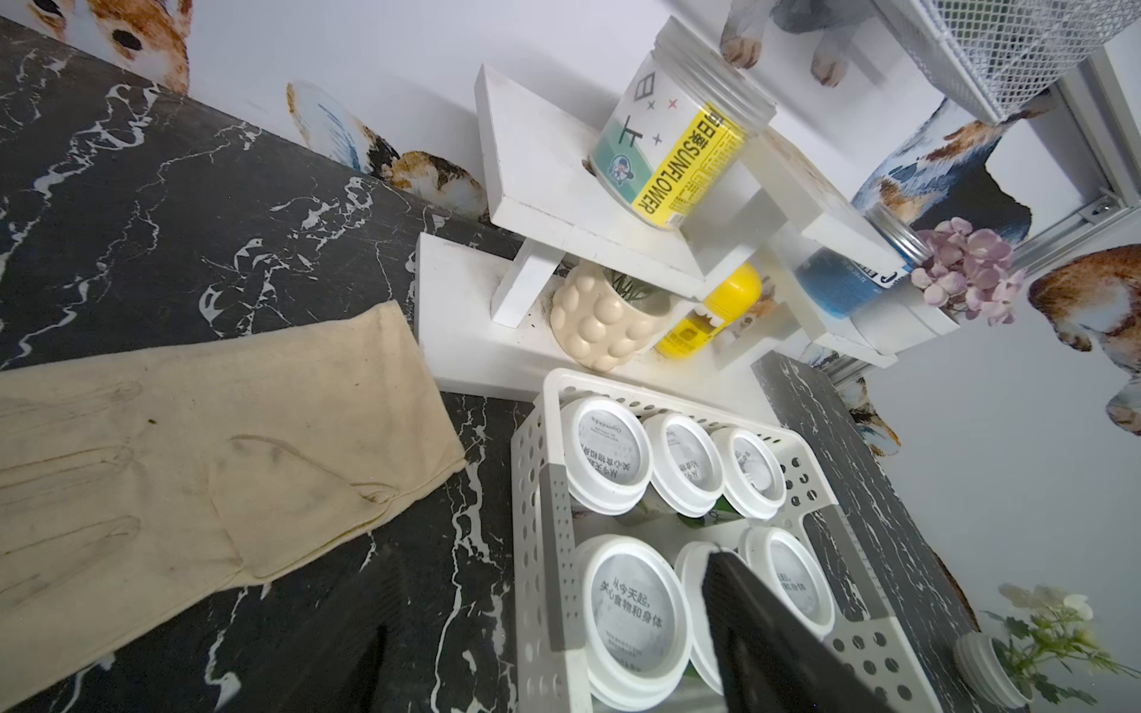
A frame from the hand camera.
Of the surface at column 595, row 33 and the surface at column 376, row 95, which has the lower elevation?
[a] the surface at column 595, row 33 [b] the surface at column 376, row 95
b
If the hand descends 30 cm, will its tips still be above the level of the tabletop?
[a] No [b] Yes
a
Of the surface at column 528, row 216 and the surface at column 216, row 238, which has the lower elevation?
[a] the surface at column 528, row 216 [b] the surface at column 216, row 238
b
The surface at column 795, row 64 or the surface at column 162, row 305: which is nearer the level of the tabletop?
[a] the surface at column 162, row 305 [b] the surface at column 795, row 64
a
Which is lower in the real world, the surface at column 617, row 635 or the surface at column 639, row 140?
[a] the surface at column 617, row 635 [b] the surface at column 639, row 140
a
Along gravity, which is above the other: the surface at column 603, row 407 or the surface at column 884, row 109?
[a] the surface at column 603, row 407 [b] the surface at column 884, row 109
b
